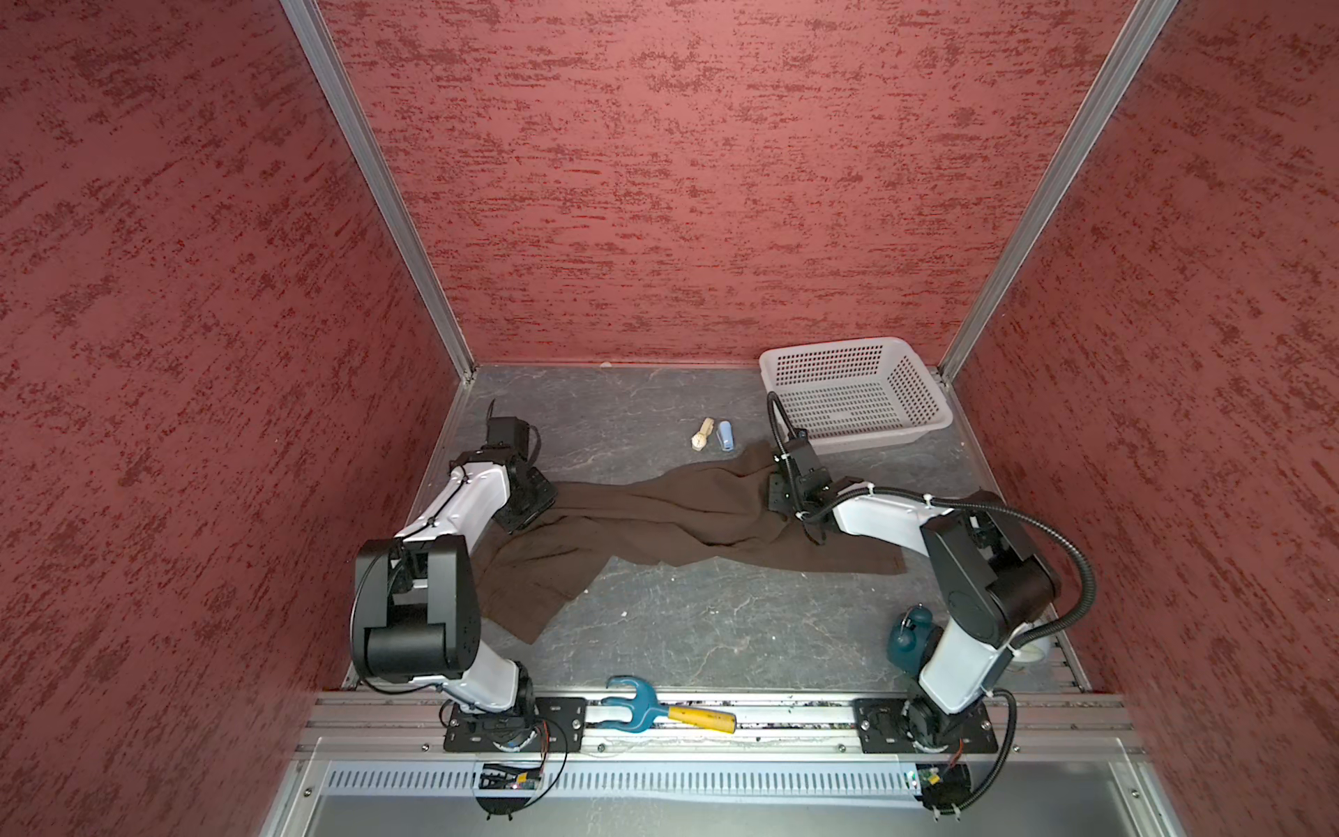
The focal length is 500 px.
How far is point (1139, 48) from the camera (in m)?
0.743
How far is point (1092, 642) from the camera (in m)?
0.839
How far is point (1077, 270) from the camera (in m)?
0.873
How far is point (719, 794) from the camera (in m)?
0.708
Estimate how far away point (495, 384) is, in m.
1.205
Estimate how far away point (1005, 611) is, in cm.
47.8
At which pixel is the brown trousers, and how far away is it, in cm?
(717, 508), 96.4 cm
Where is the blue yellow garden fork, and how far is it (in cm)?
(644, 700), 77.0 cm
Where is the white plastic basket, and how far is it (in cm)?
(849, 395), 117.9 cm
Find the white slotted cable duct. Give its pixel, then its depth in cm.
(734, 781), 71.5 cm
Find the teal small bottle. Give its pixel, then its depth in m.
(906, 643), 0.761 m
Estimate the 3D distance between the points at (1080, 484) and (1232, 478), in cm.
24.2
